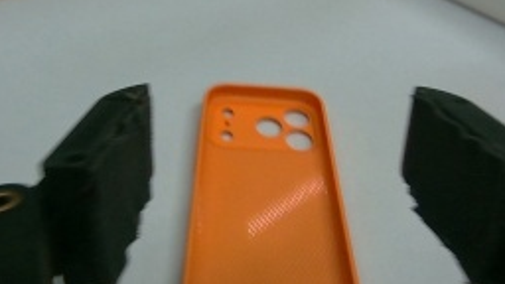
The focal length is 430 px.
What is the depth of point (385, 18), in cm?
39.0
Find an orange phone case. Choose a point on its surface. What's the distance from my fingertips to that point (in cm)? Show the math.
Where the fingertips would meet: at (277, 131), depth ≈ 11.4 cm
Orange phone case: at (271, 208), depth ≈ 22.0 cm
Ahead = object depth − fingertip depth = 22.0 − 11.4 = 10.6 cm
Right of the fingertips ≈ 0.6 cm
Down from the fingertips ≈ 4.6 cm
Total distance = √(ahead² + right² + down²) = √(10.6² + 0.6² + 4.6²) = 11.6 cm
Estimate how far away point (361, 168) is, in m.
0.25
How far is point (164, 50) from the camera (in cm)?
32.5
